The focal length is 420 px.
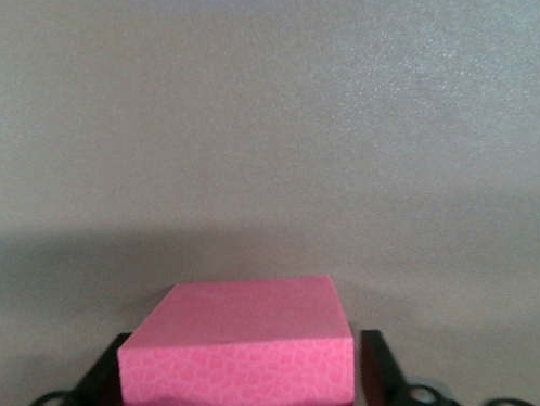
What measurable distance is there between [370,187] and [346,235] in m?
0.021

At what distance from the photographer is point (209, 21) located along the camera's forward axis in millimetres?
156

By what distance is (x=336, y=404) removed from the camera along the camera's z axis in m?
0.109

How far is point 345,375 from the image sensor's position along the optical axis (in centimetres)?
10.8

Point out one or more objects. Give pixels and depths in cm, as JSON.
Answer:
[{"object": "deep pink foam cube", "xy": [239, 364], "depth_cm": 10.7}]

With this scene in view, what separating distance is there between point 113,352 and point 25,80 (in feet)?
0.354

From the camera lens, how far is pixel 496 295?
6.43 inches

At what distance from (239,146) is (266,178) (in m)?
0.016

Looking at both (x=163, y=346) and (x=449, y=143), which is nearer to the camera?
(x=163, y=346)

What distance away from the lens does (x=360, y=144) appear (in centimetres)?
15.9

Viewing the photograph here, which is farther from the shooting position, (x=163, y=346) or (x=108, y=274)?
(x=108, y=274)

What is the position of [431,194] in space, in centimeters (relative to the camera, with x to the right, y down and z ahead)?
(6.2, -0.3, 16.0)

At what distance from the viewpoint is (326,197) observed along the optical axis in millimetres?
162

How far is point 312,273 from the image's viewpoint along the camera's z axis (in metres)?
0.165

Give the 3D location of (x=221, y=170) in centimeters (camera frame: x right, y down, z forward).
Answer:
(-1.8, -1.2, 16.2)

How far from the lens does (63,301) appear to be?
170 mm

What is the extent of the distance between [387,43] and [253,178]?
72 millimetres

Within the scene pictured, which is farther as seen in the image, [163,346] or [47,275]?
[47,275]
